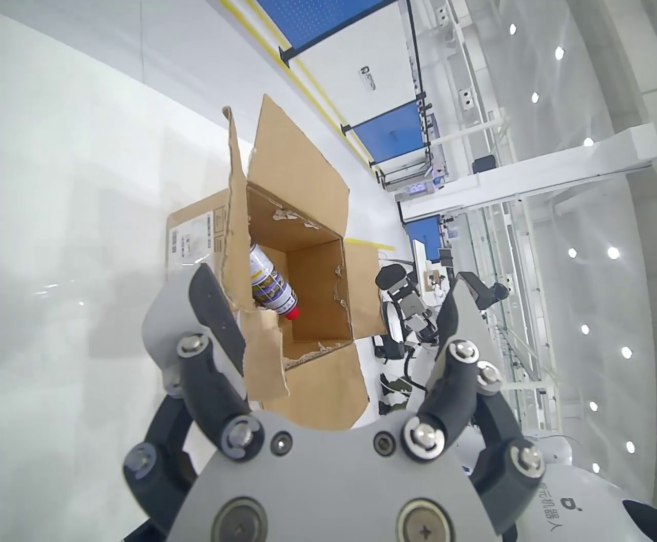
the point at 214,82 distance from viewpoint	1.33 m
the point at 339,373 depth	0.42 m
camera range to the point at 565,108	4.12 m
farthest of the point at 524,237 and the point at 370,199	the point at 524,237
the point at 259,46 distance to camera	1.82 m
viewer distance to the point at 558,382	5.20 m
